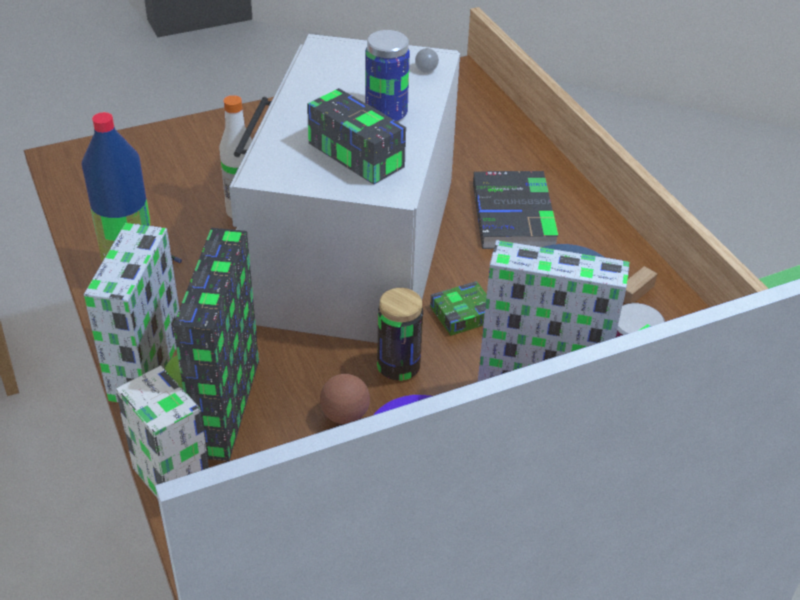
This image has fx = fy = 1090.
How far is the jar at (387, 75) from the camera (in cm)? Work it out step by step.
Real span ~ 6.5 cm
Opposite edges: (365, 75), (408, 75)
Apparent span = 408 - 365 = 43 px
Depth = focal length * real span / apparent span = 1090 * 6.5 / 43 = 164.8 cm
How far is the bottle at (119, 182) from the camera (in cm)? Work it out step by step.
Real span ~ 8.4 cm
Opposite edges: (87, 190), (142, 178)
Apparent span = sqrt((142 - 87)**2 + (190 - 178)**2) = 56 px
Depth = focal length * real span / apparent span = 1090 * 8.4 / 56 = 163.5 cm
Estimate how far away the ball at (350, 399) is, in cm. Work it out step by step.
Real span ~ 7.0 cm
Opposite edges: (320, 399), (369, 399)
Apparent span = 369 - 320 = 49 px
Depth = focal length * real span / apparent span = 1090 * 7.0 / 49 = 155.7 cm
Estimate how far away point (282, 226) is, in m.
1.604
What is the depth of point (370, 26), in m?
4.234
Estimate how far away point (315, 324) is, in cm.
172.9
